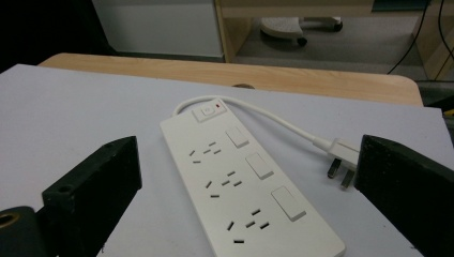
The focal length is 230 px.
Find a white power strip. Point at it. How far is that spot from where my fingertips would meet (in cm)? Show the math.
Where the fingertips would meet: pixel (245, 141), depth ≈ 11.2 cm
White power strip: pixel (262, 222), depth ≈ 18.2 cm
Forward = object depth - fingertip depth = 18.2 - 11.2 = 7.0 cm
Right of the fingertips ≈ 2.0 cm
Down from the fingertips ≈ 6.7 cm
Distance = √(forward² + right² + down²) = √(7.0² + 2.0² + 6.7²) = 9.9 cm
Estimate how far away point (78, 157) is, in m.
0.298
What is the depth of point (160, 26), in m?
1.531
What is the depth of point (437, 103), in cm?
97.0
